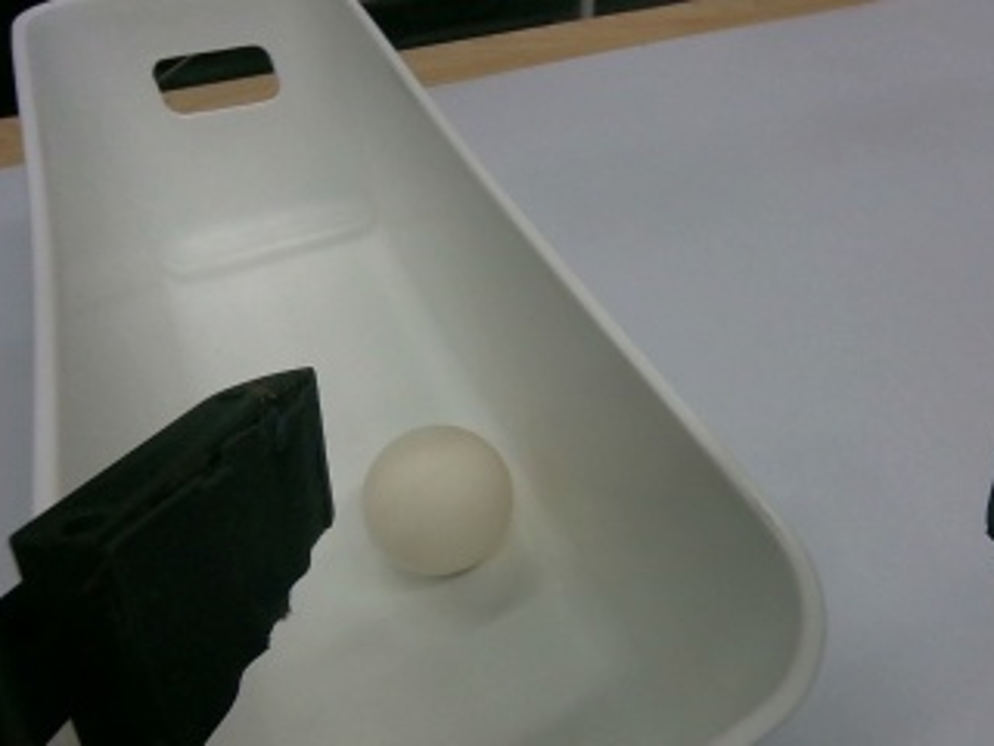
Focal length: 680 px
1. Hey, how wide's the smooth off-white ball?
approx. 3.8cm
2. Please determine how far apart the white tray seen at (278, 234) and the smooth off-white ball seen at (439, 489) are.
approx. 17.1cm
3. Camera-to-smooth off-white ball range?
approx. 17.3cm
